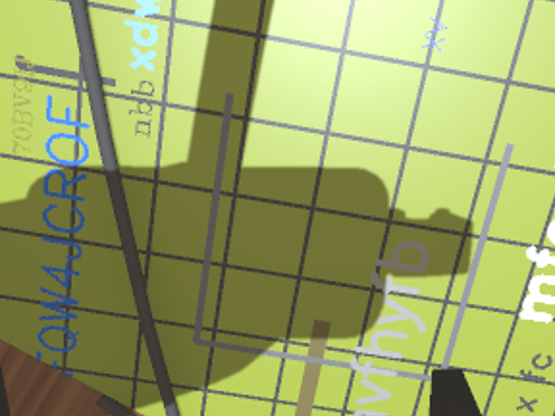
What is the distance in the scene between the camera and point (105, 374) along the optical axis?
262 millimetres

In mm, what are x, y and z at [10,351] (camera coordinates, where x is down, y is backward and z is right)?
(52, -260, -97)

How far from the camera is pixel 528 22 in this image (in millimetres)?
209

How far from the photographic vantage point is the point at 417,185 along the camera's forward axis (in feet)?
0.752

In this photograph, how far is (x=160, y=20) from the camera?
0.705 feet

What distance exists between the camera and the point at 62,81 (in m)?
0.224

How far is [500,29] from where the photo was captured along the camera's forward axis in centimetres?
21.0

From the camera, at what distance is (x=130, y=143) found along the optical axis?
229 mm

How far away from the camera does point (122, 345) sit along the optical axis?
0.843 feet

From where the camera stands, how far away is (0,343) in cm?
25.9
